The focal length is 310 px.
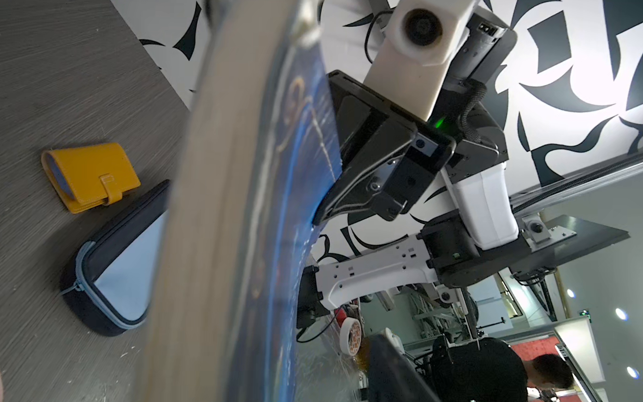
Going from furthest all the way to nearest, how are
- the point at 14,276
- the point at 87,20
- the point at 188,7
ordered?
the point at 188,7 → the point at 87,20 → the point at 14,276

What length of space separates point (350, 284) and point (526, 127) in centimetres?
53.8

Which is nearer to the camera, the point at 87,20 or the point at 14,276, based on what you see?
the point at 14,276

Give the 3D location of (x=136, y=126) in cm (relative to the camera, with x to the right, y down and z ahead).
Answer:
(-31.9, -12.0, 48.9)

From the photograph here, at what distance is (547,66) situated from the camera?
2.204 ft

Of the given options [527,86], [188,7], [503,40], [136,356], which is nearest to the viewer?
[503,40]

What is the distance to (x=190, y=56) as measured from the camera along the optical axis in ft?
2.139

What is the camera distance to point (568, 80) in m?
0.687

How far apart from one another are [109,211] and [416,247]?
1.503 ft

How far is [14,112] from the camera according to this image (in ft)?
1.038

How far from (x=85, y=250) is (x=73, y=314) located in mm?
67

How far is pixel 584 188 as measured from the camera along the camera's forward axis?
2.617ft

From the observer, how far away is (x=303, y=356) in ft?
2.335

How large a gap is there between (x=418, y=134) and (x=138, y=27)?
705 millimetres

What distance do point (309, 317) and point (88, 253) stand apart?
366mm

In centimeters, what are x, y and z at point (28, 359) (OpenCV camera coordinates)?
(-27.5, 13.9, 26.7)

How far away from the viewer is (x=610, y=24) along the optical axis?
2.074ft

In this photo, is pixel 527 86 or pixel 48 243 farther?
pixel 527 86

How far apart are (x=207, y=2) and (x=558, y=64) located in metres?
0.727

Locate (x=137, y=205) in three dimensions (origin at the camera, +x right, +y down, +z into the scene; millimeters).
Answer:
(-251, 5, 393)

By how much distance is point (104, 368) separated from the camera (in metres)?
0.328

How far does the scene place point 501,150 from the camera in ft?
1.115

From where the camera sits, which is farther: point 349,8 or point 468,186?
point 349,8
